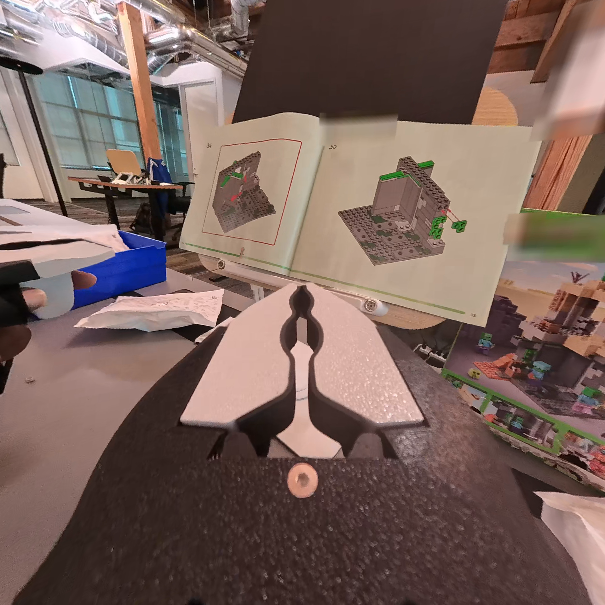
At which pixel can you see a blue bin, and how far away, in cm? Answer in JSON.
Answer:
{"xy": [131, 265], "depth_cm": 58.8}

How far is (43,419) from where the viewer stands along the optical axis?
0.974 ft

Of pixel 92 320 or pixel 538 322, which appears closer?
pixel 538 322

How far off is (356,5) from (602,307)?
16.13 inches

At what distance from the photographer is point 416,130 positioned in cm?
24.9

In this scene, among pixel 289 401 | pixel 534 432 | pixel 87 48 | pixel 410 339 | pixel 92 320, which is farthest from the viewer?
pixel 87 48

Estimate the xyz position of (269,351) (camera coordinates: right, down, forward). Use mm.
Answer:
(-11, 16, 85)

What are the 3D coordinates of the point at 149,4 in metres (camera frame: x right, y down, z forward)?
(-1.749, -3.409, 2.901)

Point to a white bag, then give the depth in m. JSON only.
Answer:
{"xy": [153, 314], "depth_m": 0.440}

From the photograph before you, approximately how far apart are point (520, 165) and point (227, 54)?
200.65 inches

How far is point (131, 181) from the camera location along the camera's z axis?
2.865m

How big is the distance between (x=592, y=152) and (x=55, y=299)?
3.083 metres

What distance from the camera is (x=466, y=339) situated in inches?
12.66

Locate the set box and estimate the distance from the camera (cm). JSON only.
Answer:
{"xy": [540, 360], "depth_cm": 27.9}

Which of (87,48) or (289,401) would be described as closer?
(289,401)

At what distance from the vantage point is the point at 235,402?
6.8cm

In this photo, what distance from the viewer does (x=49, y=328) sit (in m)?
0.458

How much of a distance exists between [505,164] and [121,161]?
11.856 ft

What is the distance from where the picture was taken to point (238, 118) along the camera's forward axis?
34.0 cm

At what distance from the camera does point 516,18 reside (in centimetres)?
366.7
